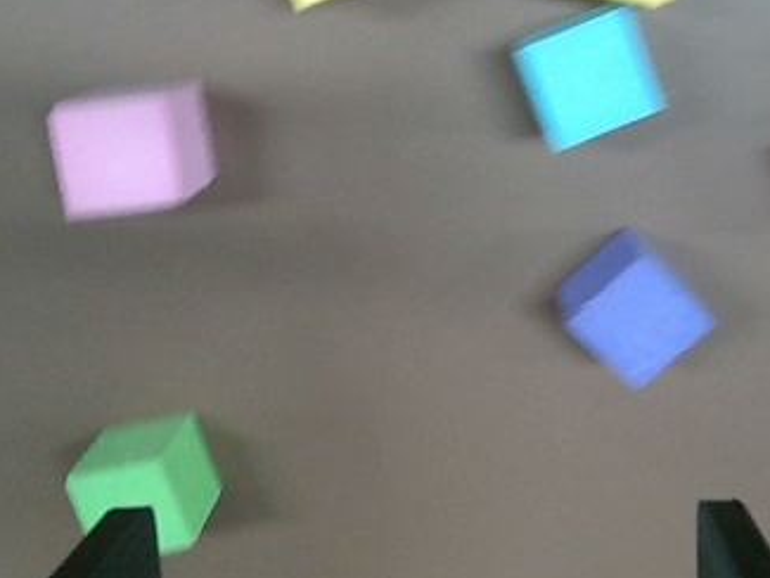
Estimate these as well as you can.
Operator: In this image, is the green block less than 0.9 metres from the tips of the fingers? (yes/no)
Robot: Yes.
